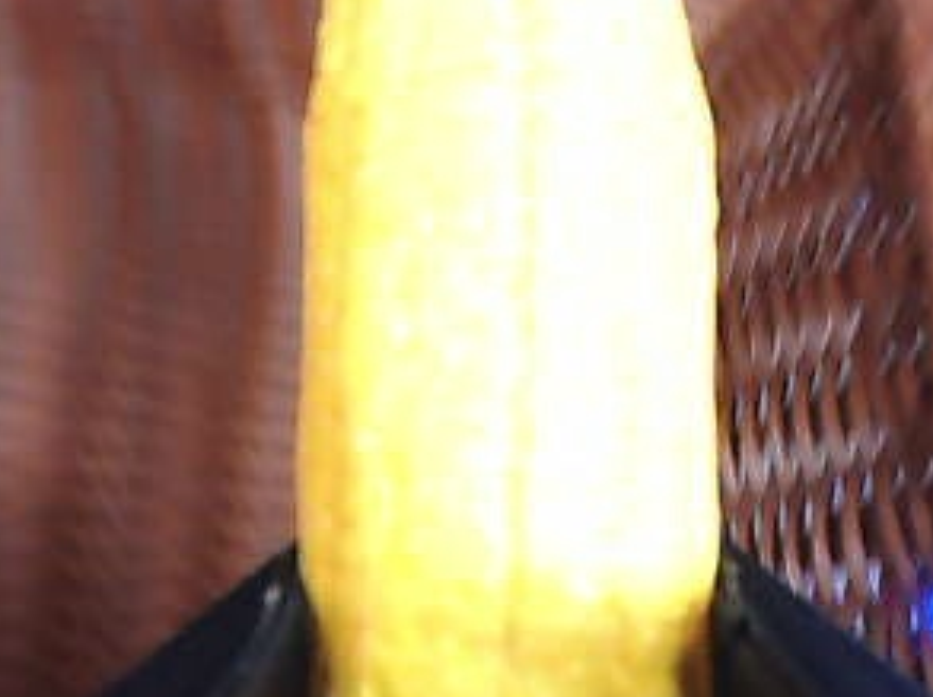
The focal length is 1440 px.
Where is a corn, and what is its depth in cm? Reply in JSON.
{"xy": [511, 332], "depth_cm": 10.8}
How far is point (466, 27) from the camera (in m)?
0.113
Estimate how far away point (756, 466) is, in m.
0.265
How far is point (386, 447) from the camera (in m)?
0.110
